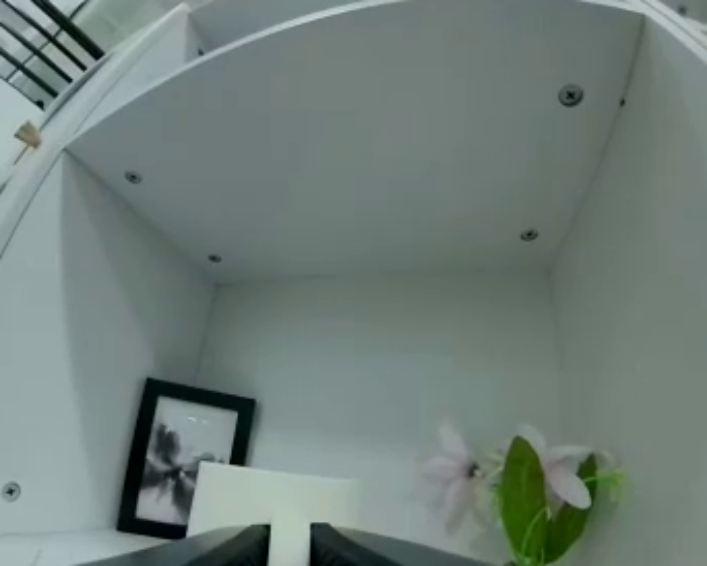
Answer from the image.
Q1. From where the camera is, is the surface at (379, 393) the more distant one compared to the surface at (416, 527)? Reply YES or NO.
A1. YES

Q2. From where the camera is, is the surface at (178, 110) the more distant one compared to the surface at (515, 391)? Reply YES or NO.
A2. NO

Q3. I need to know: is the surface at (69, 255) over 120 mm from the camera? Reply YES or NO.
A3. YES

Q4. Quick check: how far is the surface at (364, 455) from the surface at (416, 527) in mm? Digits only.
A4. 76

